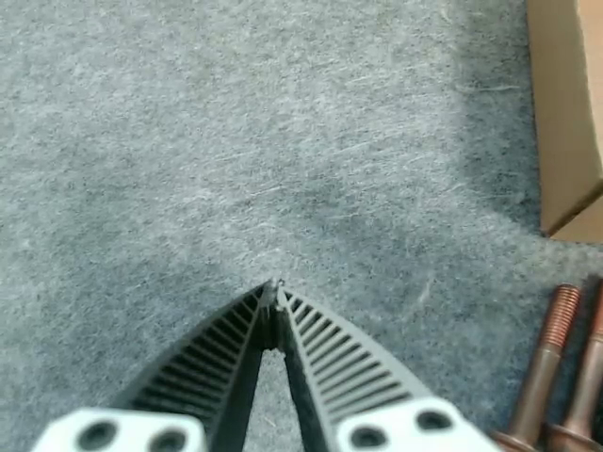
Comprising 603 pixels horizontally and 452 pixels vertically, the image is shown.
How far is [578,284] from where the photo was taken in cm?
17.6

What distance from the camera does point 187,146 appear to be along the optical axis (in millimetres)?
230

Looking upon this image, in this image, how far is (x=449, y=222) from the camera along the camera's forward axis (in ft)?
0.64

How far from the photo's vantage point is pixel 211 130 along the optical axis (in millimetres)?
232

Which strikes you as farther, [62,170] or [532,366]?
[62,170]

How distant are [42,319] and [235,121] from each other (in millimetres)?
137

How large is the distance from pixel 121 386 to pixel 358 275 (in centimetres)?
11.4

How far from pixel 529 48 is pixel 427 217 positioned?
0.370ft

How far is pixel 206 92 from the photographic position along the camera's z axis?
0.24 m

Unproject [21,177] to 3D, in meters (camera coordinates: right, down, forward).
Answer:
(-0.155, -0.027, 0.237)

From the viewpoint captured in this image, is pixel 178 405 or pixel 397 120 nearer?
pixel 178 405

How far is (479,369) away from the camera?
0.554 feet

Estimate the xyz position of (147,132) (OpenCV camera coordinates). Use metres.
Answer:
(-0.085, -0.052, 0.237)

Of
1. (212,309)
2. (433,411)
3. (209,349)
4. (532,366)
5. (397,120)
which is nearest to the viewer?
(433,411)

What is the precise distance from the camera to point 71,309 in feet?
0.66

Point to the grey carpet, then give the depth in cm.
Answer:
(236,141), 22.6 cm

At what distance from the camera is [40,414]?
0.607 feet

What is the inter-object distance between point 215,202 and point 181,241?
25 millimetres
